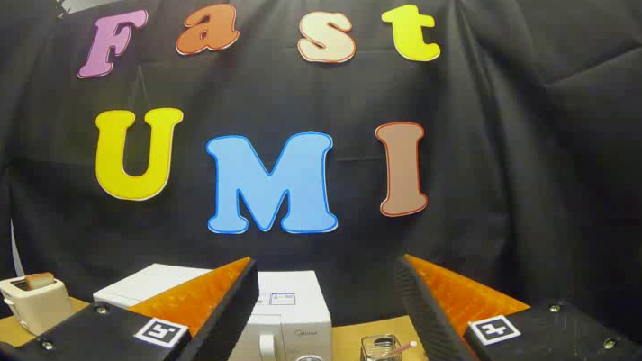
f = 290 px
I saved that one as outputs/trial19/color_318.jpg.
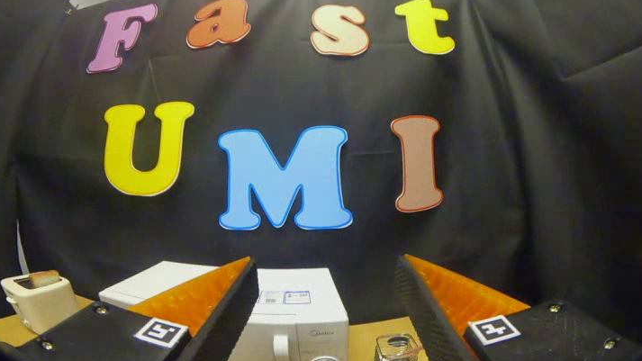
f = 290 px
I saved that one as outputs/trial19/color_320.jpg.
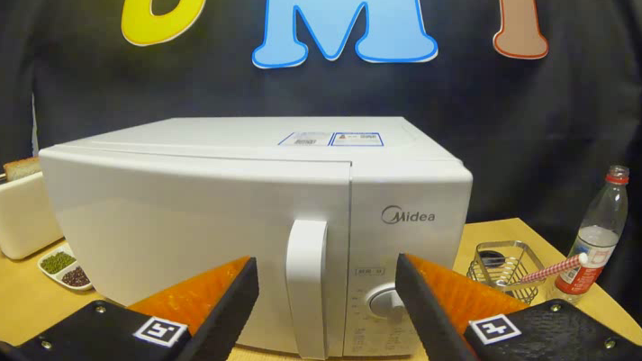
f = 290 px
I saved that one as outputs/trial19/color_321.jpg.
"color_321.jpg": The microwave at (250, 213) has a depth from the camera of 16.6 cm.
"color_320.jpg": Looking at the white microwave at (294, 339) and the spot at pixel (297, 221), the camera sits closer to the white microwave at (294, 339).
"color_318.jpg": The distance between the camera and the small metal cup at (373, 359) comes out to 45.7 cm.
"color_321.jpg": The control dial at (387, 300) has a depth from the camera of 17.7 cm.
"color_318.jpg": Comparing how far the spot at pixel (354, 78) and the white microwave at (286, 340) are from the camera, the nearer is the white microwave at (286, 340).
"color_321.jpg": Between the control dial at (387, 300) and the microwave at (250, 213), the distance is 10.8 cm.
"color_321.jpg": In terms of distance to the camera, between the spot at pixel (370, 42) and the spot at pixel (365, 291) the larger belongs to the spot at pixel (370, 42).
